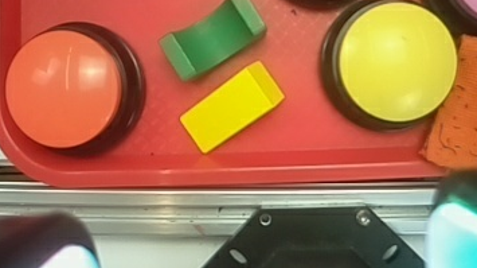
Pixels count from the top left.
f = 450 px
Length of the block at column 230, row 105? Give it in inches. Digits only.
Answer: 2.5
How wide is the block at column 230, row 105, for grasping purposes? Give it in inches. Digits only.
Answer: 1.1
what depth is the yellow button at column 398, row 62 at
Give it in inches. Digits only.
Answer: 10.1
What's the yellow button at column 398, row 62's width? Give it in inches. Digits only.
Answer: 2.8
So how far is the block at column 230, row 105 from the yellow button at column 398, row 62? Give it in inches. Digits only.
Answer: 4.1
